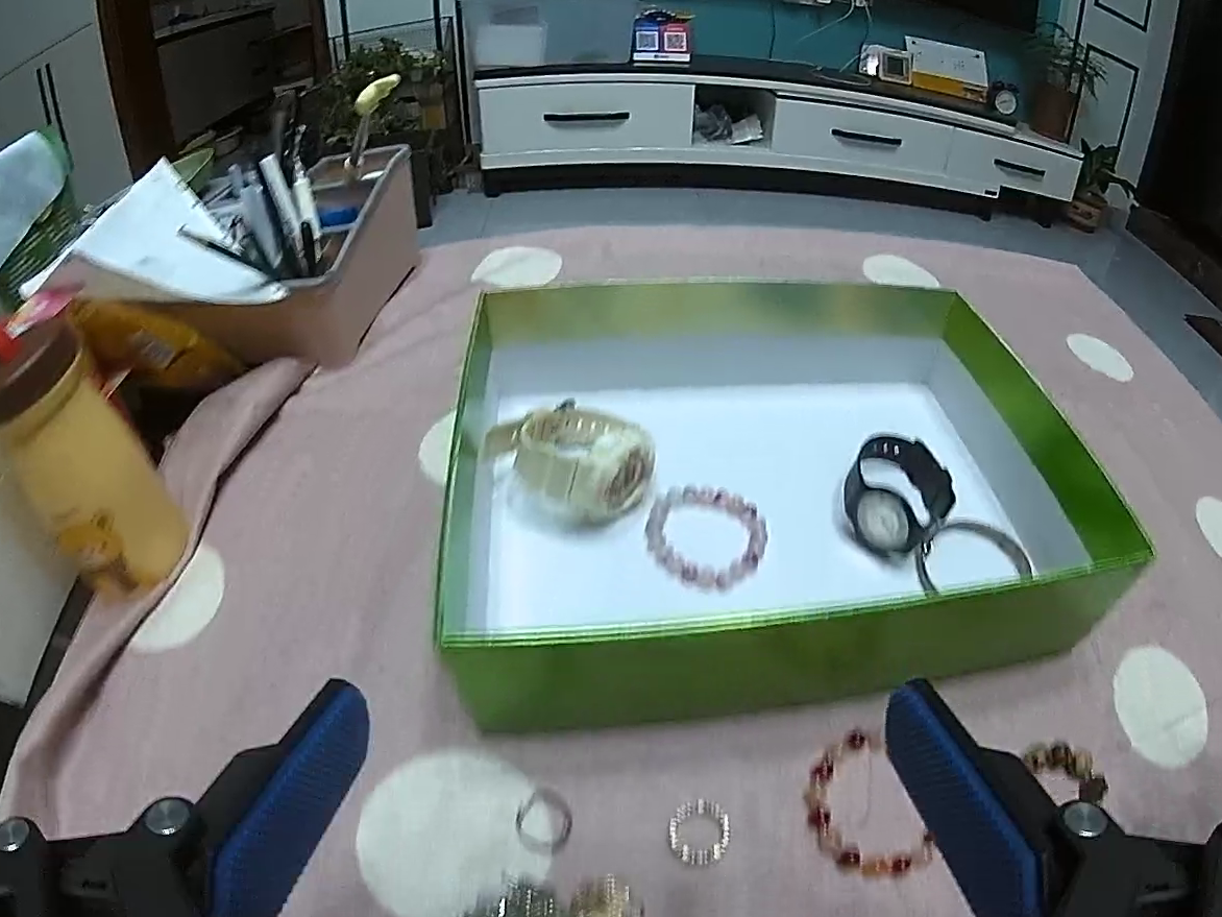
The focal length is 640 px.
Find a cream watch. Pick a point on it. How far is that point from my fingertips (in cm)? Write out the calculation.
Where the fingertips would meet: at (622, 667), depth ≈ 13.1 cm
Cream watch: at (586, 463), depth ≈ 27.0 cm
Ahead = object depth − fingertip depth = 27.0 − 13.1 = 13.9 cm
Right of the fingertips ≈ -1.5 cm
Down from the fingertips ≈ -5.0 cm
Distance = √(ahead² + right² + down²) = √(13.9² + (-1.5)² + (-5.0)²) = 14.8 cm
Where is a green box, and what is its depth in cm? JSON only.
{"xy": [719, 660], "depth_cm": 19.5}
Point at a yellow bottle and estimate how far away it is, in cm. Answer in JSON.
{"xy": [82, 467], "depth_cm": 21.3}
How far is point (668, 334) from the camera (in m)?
0.340
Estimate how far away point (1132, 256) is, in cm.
184.7
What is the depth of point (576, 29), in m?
1.389
